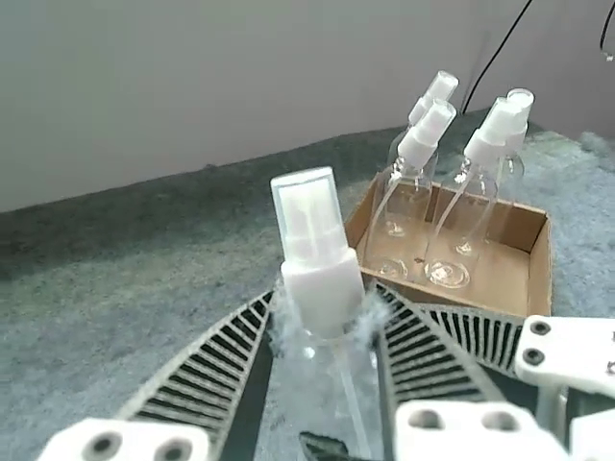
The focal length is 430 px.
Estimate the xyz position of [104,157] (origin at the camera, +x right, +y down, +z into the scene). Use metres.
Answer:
(-0.200, -0.071, 0.430)

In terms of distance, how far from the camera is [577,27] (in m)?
0.699

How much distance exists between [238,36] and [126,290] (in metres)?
0.271

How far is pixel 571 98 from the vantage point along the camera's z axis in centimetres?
79.9

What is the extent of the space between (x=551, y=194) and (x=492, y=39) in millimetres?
269

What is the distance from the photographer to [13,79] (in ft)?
1.180

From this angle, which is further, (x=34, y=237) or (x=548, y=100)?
(x=548, y=100)

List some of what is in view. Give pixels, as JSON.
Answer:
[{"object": "bottle", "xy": [319, 379]}]

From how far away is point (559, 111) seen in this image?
2.637 feet

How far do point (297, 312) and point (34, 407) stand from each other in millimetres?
226

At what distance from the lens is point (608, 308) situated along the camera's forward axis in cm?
34.8

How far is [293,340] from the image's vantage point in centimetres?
11.4

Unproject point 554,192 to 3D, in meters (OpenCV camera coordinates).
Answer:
(0.284, -0.042, 0.500)

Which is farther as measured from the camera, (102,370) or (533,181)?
(533,181)

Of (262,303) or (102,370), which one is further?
(102,370)

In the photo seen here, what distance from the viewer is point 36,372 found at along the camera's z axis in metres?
0.274

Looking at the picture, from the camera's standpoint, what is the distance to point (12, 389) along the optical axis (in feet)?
0.864

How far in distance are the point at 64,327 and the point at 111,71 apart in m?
0.230
